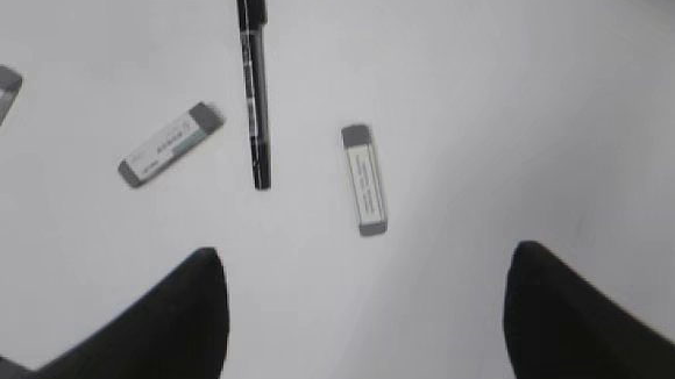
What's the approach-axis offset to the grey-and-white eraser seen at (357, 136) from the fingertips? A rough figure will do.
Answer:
19 cm
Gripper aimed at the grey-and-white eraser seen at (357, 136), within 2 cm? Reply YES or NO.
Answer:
NO
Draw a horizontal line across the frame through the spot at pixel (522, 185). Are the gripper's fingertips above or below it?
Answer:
below
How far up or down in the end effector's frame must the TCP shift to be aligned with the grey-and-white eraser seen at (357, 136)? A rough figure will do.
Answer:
4 cm down
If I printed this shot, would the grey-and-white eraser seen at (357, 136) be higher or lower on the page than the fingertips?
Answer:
higher
